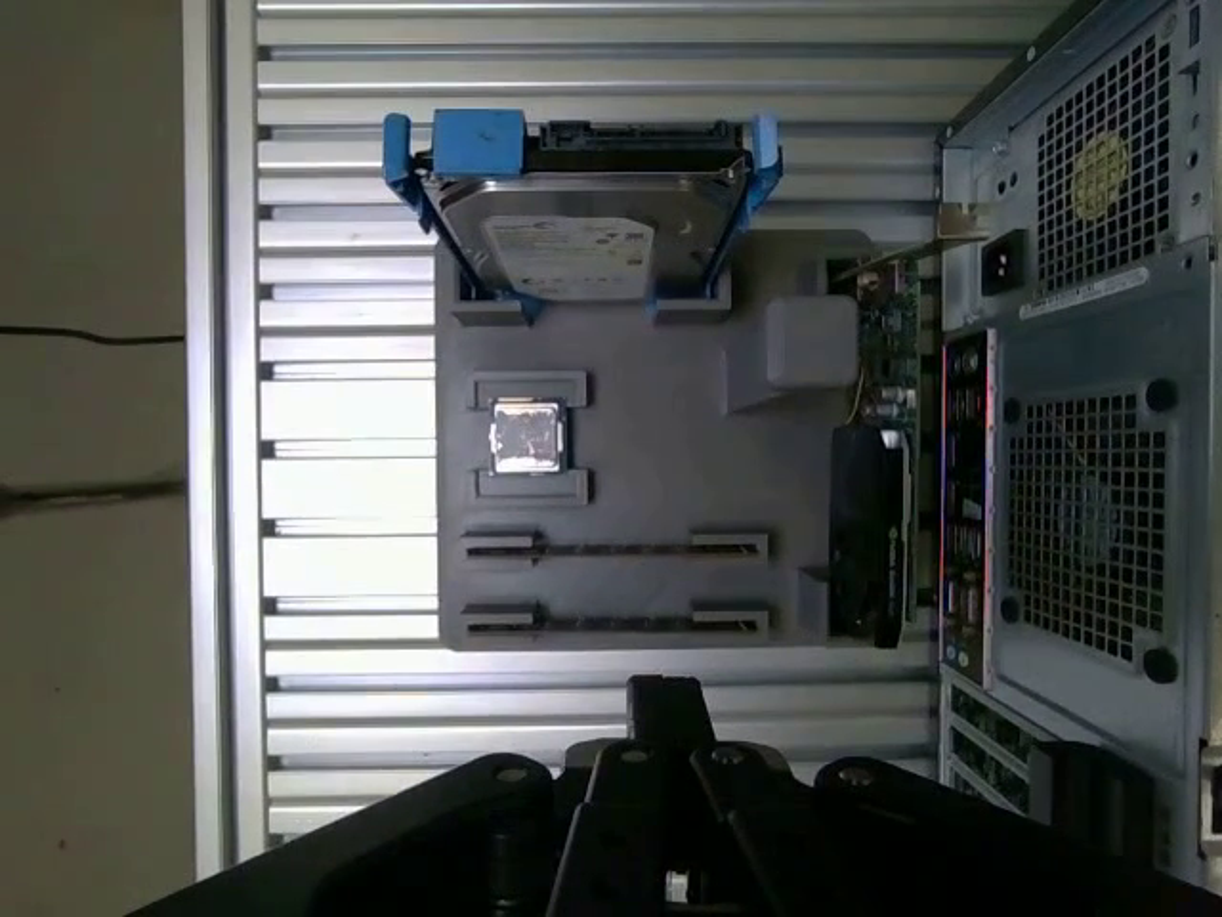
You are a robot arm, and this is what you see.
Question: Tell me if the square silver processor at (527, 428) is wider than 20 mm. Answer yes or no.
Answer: yes

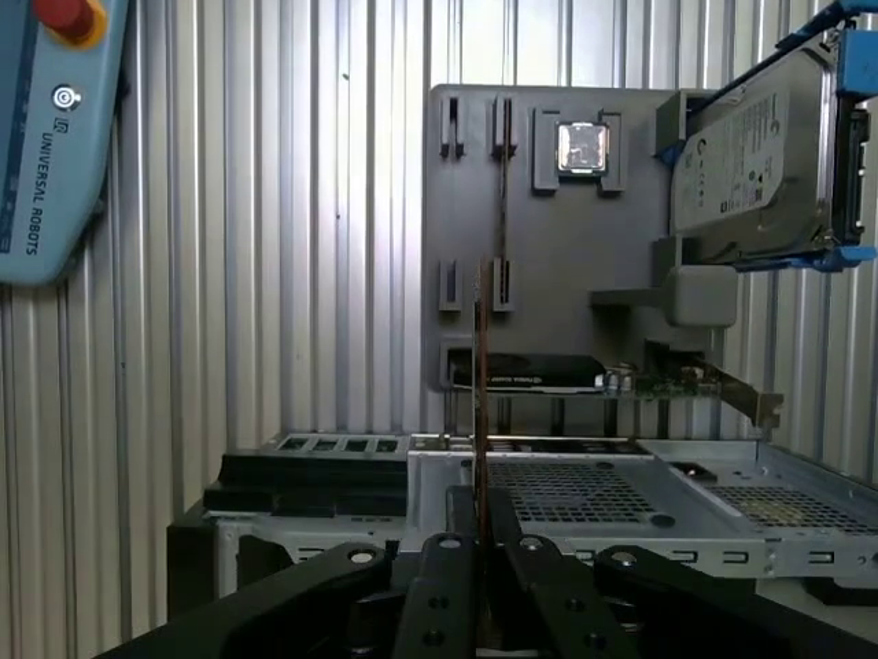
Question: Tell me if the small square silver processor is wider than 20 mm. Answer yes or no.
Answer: yes

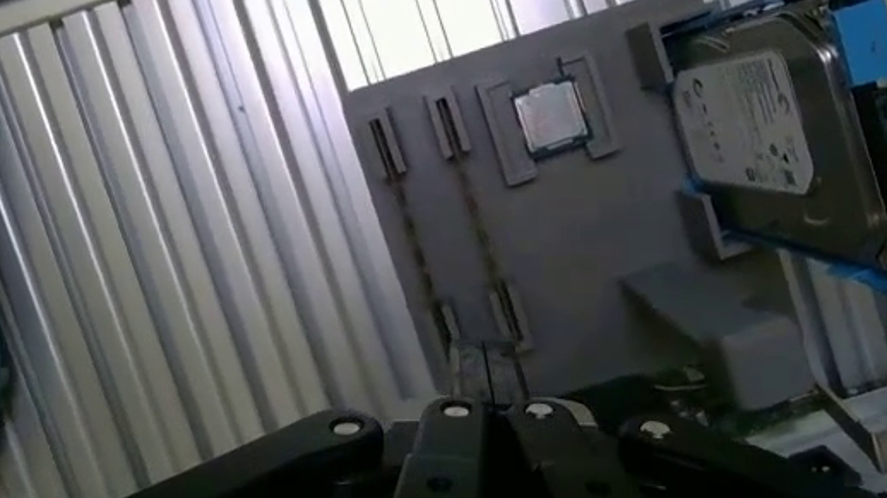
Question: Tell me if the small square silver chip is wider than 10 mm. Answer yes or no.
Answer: yes

